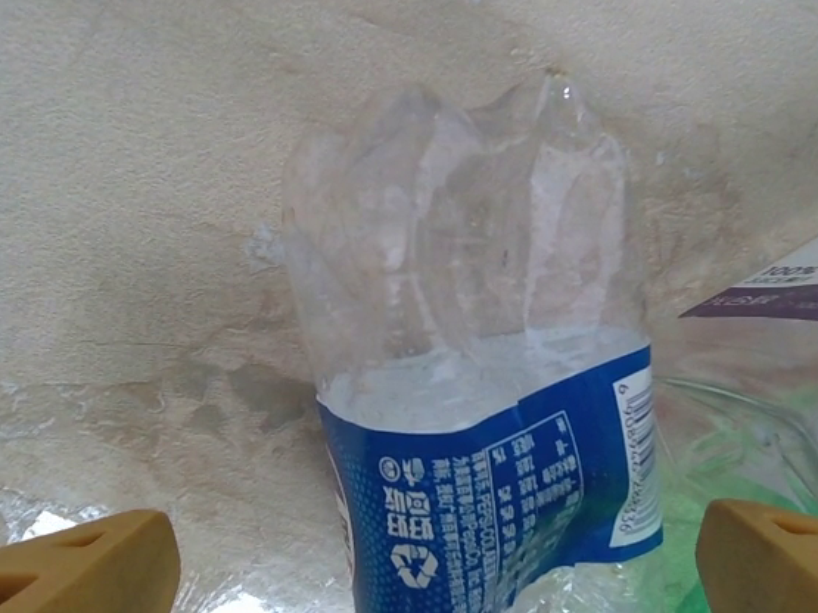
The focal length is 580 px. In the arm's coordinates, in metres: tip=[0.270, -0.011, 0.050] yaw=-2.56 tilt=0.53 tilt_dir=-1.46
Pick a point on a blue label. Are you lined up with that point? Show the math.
Blue label: pixel (457, 516)
Where the gripper would land: (432, 529)
Gap right in the picture ≈ 0.000 m
Gap up in the picture ≈ 0.007 m
Picture right, in the arm's axes = (cos(yaw), sin(yaw)) = (cos(-2.56), sin(-2.56)) = (-0.836, -0.549)
Picture up, in the arm's axes = (-sin(yaw), cos(yaw)) = (0.549, -0.836)
Move = gap right × picture right + gap up × picture up = 0.000 × (-0.836, -0.549) + 0.007 × (0.549, -0.836) = (0.004, -0.006) m
New position = tip + move = (0.270, -0.011) + (0.004, -0.006) = (0.274, -0.017) m
Distance to move = √(0.004² + (-0.006)²) = 0.007 m
Lined up (within 0.02 m)? 0.007 < 0.02, so yes
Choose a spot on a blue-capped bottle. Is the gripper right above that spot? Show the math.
Blue-capped bottle: pixel (523, 581)
Where the gripper would land: (432, 529)
Gap right in the picture ≈ 0.016 m
Gap up in the picture ≈ -0.009 m
Picture right, in the arm's axes = (cos(yaw), sin(yaw)) = (cos(-2.56), sin(-2.56)) = (-0.836, -0.549)
Picture up, in the arm's axes = (-sin(yaw), cos(yaw)) = (0.549, -0.836)
Move = gap right × picture right + gap up × picture up = 0.016 × (-0.836, -0.549) + (-0.009) × (0.549, -0.836) = (-0.018, -0.001) m
New position = tip + move = (0.270, -0.011) + (-0.018, -0.001) = (0.252, -0.012) m
Distance to move = √((-0.018)² + (-0.001)²) = 0.018 m
Lined up (within 0.02 m)? 0.018 < 0.02, so yes
